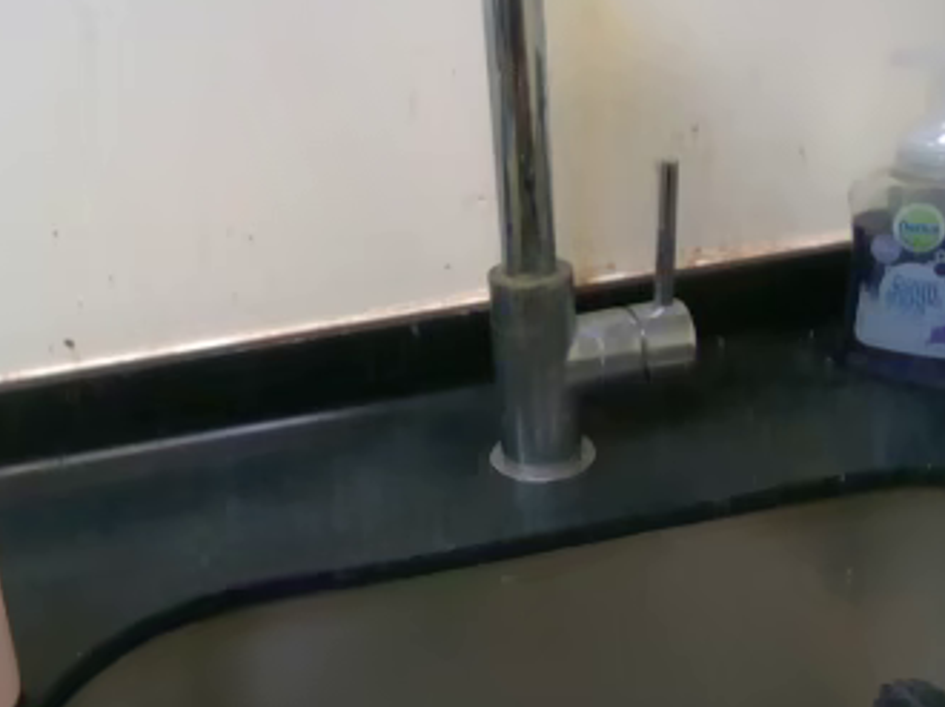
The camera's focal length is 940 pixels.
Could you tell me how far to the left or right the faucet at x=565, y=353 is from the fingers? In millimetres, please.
67 mm to the right, more or less.
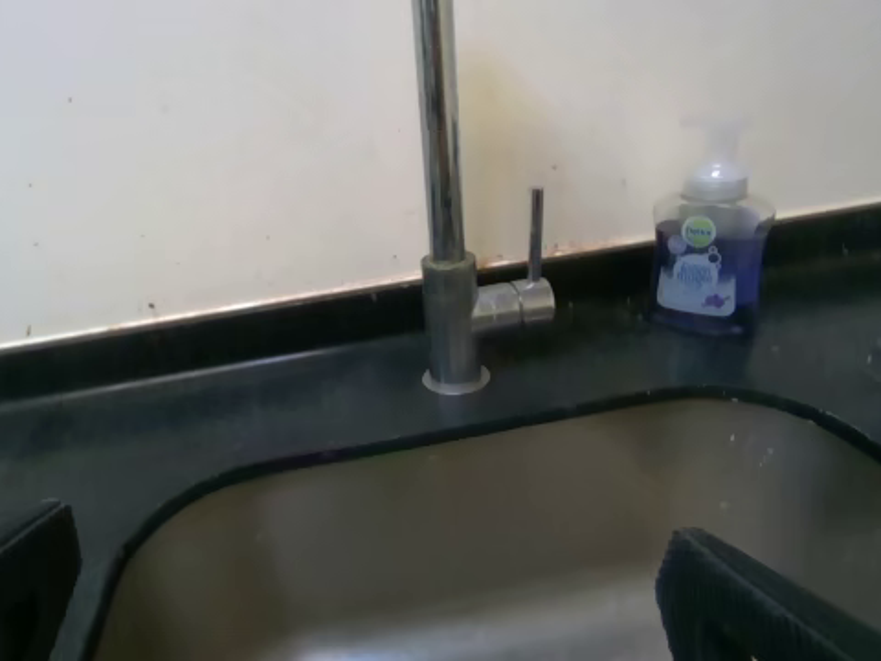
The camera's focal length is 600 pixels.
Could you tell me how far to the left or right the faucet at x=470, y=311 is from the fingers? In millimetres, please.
66 mm to the right, more or less.
